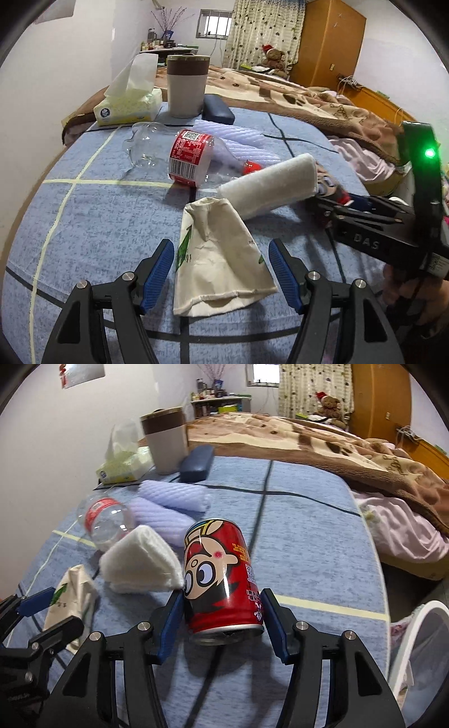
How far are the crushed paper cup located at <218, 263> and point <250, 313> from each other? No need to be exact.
5 cm
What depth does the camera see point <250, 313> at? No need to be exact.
11 cm
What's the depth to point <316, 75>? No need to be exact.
138 cm
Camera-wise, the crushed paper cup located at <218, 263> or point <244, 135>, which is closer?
the crushed paper cup located at <218, 263>
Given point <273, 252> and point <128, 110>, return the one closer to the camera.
point <273, 252>
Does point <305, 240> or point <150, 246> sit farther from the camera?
point <305, 240>
